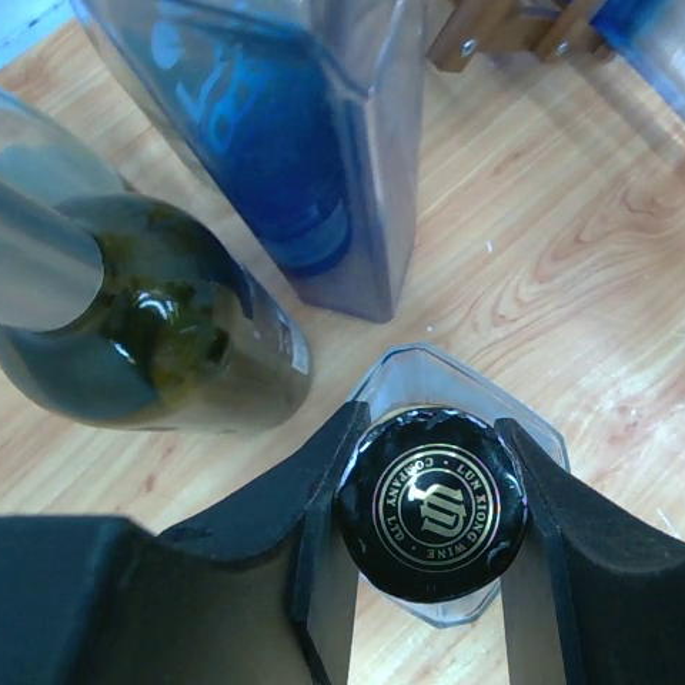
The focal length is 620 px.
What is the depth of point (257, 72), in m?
0.13
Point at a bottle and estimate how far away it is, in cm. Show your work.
Position in the image: (146, 341)
Opposite edges: (7, 375), (77, 197)
Apparent size = sqrt((77 - 7)^2 + (375 - 197)^2) = 191 px
True size: about 5.3 cm
Depth = focal length * true size / apparent size = 620 * 5.3 / 191 = 17.2 cm
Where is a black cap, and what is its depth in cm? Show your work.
Position in the image: (431, 495)
Opposite edges: (405, 410), (455, 597)
Apparent size = sqrt((455 - 405)^2 + (597 - 410)^2) = 194 px
True size: about 3.1 cm
Depth = focal length * true size / apparent size = 620 * 3.1 / 194 = 9.9 cm
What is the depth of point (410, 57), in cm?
17.0
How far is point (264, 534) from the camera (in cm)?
7.5
